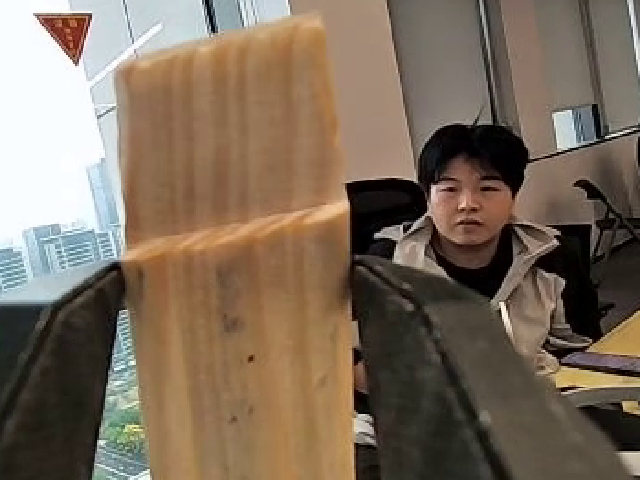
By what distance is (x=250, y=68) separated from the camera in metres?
0.096

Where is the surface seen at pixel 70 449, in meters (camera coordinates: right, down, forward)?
(-0.034, 0.029, 0.072)

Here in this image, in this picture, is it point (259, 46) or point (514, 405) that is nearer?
point (514, 405)

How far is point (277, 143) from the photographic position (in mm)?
98

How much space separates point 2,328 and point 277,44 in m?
0.063

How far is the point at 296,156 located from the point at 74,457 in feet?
0.195

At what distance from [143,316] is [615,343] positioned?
1247 millimetres

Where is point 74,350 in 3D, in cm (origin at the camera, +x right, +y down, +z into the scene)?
(-3.4, 1.5, 7.3)

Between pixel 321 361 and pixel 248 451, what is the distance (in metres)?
0.022

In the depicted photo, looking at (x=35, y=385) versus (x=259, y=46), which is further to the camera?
(x=259, y=46)

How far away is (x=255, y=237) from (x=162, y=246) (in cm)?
1.7

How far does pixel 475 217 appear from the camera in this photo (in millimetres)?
1093

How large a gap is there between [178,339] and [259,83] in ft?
0.156

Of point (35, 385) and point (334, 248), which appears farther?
point (334, 248)

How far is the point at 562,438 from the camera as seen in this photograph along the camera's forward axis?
0.058 metres

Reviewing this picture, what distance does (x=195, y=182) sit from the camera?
96 mm

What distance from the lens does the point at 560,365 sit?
1.093 metres

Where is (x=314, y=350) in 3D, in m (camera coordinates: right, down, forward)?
(-0.001, 0.019, 0.098)

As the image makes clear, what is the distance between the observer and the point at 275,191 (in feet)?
0.322

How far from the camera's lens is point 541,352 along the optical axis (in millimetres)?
1148

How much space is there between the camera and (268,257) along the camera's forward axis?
96 millimetres
